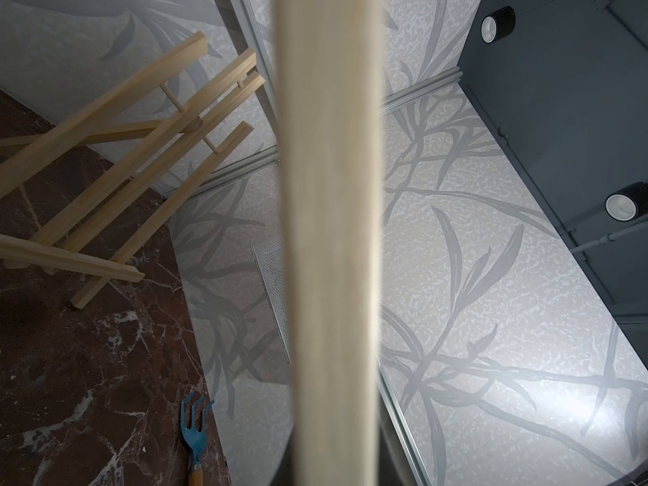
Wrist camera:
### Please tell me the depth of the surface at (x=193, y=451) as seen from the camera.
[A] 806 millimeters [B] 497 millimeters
B

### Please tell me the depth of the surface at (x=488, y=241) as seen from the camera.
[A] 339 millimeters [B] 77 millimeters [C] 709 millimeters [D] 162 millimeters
C

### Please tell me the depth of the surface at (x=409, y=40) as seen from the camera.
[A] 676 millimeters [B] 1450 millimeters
A

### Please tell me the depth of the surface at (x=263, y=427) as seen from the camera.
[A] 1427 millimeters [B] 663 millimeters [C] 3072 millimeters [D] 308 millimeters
B

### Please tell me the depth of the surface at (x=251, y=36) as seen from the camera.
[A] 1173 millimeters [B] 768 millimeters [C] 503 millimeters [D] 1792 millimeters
C

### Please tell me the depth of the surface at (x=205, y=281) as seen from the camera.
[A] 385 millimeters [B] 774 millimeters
B

